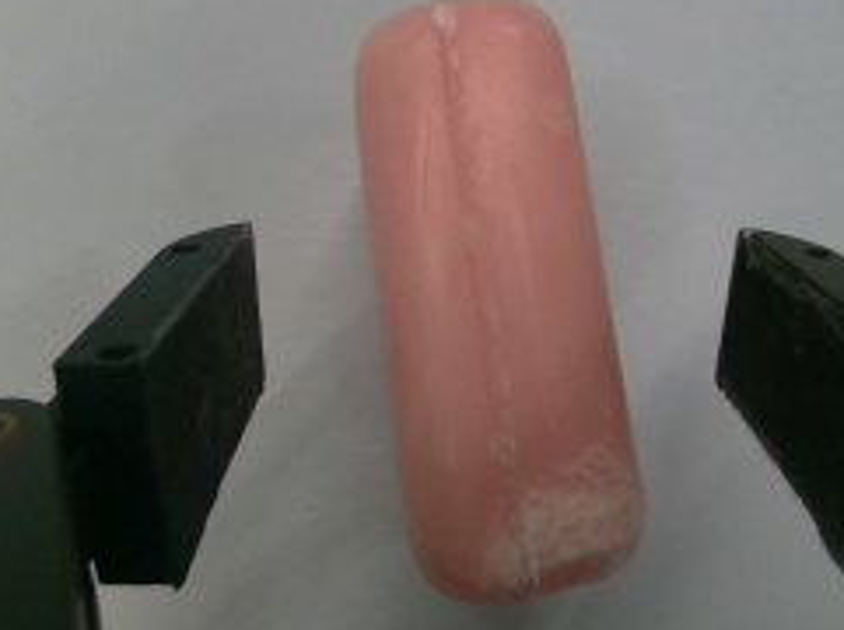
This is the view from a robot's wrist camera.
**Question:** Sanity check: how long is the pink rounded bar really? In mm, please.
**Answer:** ~77 mm

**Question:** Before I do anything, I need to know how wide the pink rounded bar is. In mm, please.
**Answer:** ~29 mm

